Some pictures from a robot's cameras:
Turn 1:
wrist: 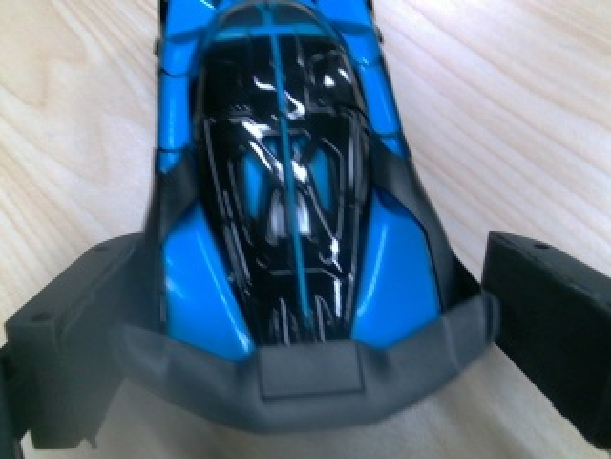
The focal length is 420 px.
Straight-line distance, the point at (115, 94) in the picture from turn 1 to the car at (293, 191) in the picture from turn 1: 9.5 centimeters.
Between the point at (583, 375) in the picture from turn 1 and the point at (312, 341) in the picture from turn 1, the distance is 4.4 centimeters.
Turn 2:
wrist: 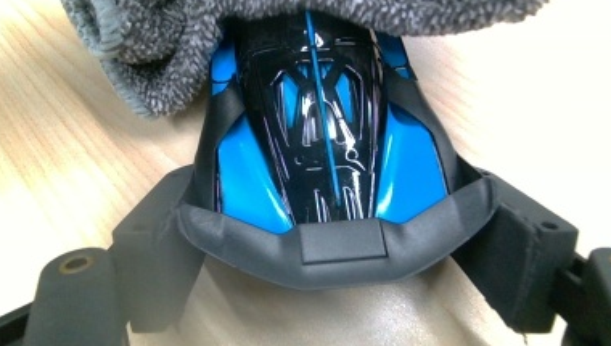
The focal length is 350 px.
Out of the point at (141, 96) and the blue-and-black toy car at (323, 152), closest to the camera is the blue-and-black toy car at (323, 152).
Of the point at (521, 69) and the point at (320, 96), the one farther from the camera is the point at (521, 69).
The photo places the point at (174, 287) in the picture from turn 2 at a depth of 7.1 centimeters.
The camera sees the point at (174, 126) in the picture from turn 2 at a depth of 12.3 centimeters.
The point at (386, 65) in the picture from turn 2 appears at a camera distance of 8.8 centimeters.
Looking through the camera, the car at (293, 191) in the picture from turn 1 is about 7.8 centimeters away.
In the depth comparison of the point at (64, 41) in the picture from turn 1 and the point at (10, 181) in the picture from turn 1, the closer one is the point at (10, 181) in the picture from turn 1.
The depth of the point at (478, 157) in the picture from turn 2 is 11.8 centimeters.
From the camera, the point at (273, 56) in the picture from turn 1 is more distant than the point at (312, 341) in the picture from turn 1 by 2.8 centimeters.
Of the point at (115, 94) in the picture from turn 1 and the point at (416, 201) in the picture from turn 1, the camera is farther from the point at (115, 94) in the picture from turn 1.
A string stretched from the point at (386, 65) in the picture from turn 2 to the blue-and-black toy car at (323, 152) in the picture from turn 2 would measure 3.2 centimeters.
